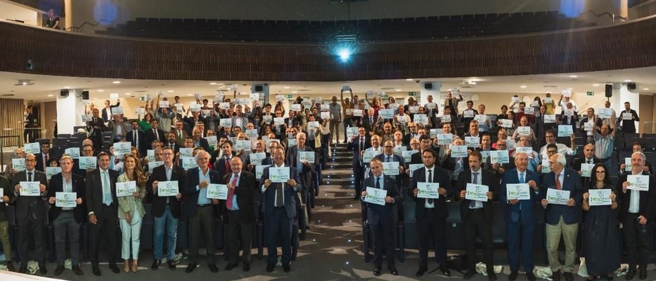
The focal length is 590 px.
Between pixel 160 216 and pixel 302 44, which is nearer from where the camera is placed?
pixel 160 216

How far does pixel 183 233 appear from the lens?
8903 mm

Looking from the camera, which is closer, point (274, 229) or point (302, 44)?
point (274, 229)

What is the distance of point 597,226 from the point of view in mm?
7367

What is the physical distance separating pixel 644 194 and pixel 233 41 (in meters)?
16.0

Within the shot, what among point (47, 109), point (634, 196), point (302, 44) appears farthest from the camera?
point (47, 109)

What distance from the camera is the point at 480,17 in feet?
73.1

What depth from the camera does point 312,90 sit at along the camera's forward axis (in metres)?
26.1

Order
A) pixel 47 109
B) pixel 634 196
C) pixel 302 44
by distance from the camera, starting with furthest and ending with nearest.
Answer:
pixel 47 109, pixel 302 44, pixel 634 196

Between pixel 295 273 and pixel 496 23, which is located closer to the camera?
pixel 295 273

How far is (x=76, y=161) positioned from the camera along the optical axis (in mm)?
11062

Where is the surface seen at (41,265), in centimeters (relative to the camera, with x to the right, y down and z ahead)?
(-388, 170, 812)

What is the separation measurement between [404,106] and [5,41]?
10636 millimetres

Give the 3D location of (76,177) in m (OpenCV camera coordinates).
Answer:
(-3.39, 0.50, 8.10)

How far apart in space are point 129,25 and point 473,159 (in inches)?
682

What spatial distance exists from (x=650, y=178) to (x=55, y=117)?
30.7 meters

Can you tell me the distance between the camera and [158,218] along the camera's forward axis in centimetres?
827

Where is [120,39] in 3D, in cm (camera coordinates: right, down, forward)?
(-665, -322, 1930)

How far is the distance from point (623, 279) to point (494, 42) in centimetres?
1315

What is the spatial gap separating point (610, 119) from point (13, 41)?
15.0 m

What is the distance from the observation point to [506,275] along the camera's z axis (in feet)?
25.2

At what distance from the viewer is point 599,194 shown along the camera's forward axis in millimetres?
7243

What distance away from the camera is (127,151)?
10.8m
